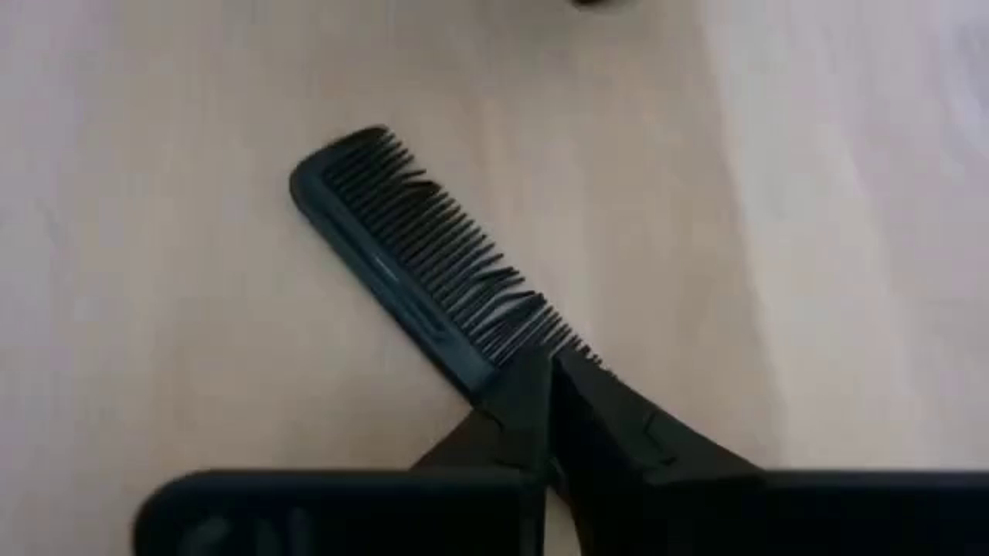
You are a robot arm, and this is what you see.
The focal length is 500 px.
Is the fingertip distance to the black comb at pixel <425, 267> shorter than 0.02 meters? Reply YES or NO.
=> NO.
